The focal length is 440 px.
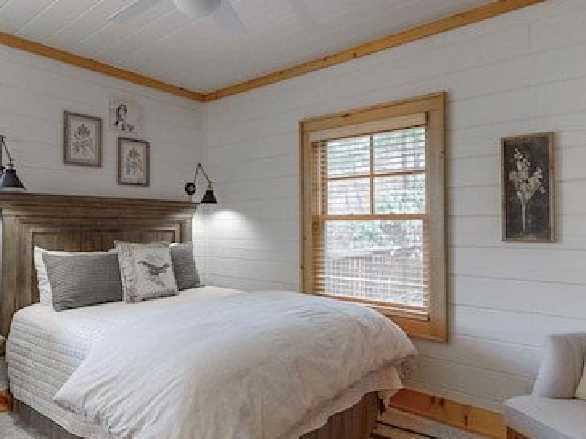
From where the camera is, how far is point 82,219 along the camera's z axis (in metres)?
3.29

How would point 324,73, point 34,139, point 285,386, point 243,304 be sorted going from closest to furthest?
point 285,386 < point 243,304 < point 34,139 < point 324,73

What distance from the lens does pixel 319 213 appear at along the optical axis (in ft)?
12.2

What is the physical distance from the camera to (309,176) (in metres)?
3.72

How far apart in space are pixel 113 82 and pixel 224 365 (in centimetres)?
290

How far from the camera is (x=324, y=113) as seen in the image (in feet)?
12.0

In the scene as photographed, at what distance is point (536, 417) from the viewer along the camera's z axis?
2.11 m

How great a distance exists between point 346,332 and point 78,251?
7.12ft

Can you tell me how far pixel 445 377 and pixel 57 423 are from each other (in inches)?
95.8

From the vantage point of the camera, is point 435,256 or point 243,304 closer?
point 243,304

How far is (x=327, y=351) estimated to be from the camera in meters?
2.18

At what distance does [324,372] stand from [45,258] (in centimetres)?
200

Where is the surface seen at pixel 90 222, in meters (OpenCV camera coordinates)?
(-1.65, 0.03, 3.35)

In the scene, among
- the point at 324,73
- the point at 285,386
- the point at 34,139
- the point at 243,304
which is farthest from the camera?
the point at 324,73

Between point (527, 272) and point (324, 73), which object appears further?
point (324, 73)

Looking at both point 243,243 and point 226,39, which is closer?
point 226,39

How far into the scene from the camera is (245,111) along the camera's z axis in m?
4.18

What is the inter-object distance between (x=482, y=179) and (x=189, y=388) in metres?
2.29

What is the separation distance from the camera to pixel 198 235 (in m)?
4.44

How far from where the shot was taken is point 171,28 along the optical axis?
294 cm

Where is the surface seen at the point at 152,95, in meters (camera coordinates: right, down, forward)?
(-1.34, -1.17, 3.97)

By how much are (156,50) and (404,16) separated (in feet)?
5.97

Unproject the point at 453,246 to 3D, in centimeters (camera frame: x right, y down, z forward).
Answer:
(103, 18, 309)
